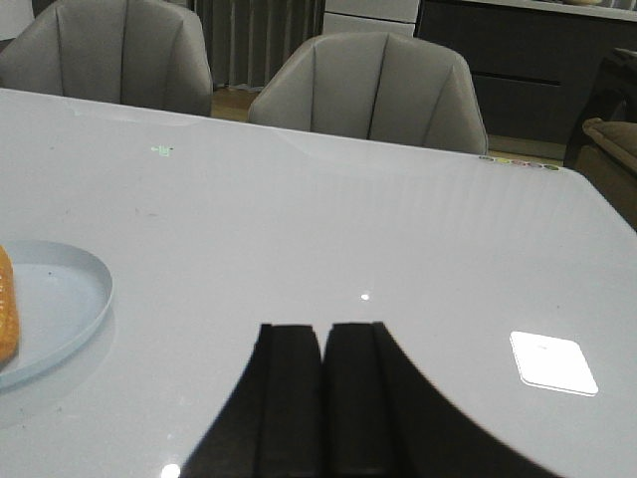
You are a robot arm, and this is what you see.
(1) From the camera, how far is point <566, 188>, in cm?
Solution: About 78.7 cm.
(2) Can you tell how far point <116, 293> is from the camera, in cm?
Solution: Looks like 43.6 cm.
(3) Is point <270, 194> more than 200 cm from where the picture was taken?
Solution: No.
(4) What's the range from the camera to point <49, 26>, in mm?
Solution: I'd say 1126 mm.
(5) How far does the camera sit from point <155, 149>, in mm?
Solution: About 750 mm.
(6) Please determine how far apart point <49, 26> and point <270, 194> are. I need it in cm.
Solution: It comes to 83.5 cm.
